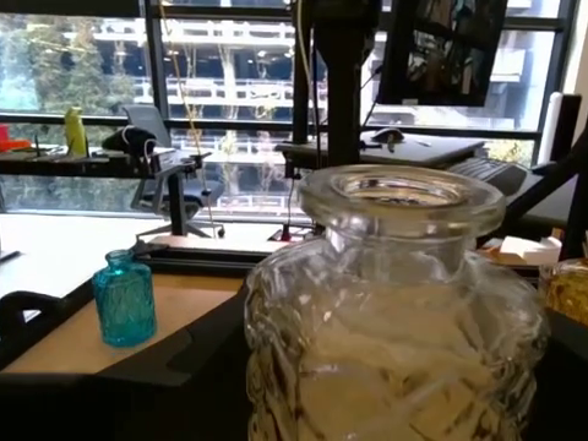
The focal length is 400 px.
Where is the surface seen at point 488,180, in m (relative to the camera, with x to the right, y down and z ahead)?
(0.497, -0.102, 0.968)

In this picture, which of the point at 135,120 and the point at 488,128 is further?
the point at 488,128

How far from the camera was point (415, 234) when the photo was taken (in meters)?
0.060

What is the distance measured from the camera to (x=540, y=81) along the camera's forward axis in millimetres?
2635

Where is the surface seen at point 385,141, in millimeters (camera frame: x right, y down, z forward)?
(265, -228, 1126)

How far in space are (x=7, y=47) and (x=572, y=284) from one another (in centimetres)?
371.1

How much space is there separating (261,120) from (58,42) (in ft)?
4.884

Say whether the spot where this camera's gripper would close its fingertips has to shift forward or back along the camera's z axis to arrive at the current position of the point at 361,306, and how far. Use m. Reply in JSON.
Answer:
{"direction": "back", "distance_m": 0.043}

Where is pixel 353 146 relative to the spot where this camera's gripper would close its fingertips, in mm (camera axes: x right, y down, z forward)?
(67, -129, 473)

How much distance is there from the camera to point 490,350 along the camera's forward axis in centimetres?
6.1

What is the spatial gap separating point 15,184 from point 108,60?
119.6 cm

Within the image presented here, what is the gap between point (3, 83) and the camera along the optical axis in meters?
3.039

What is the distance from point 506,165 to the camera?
1.161 metres

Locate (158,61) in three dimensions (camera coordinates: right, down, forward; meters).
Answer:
(-0.973, -1.153, 2.991)

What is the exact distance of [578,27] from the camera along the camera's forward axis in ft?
7.763

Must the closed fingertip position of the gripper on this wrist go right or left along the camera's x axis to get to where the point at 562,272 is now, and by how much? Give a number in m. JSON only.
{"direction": "right", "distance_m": 0.102}

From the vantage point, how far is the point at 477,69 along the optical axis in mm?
1102

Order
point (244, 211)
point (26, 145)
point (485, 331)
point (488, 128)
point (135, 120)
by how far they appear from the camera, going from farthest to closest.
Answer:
point (244, 211)
point (488, 128)
point (135, 120)
point (26, 145)
point (485, 331)

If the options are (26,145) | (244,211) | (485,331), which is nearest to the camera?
(485,331)

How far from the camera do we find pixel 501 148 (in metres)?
2.800

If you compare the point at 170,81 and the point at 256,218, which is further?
the point at 256,218

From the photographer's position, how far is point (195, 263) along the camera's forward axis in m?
0.690

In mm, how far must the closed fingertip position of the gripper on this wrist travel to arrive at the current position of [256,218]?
3298

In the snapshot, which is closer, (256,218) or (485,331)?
(485,331)

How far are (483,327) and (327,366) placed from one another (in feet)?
0.088

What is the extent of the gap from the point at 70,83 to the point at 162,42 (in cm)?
73.5

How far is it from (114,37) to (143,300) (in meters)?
3.013
